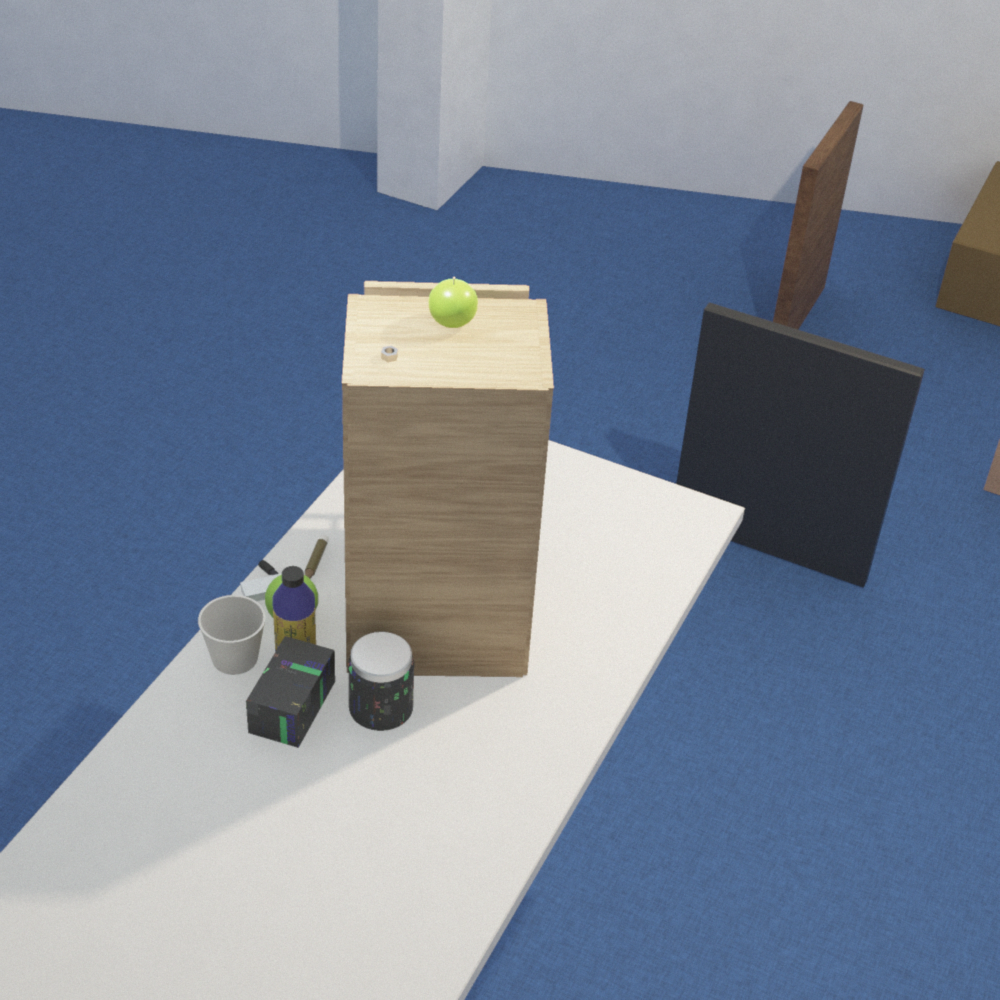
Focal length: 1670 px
For this image, determine the depth of the marker located at (316, 556). (Unit: metres)
2.5 metres.
For this image, determine the depth of pixel (334, 514). (Unit: metres)
2.6 metres.
For this image, determine the depth of the bottle located at (294, 608). (Unit: metres)
2.3 metres.
For this image, determine the depth of the jar located at (381, 681). (Unit: metres)
2.2 metres.
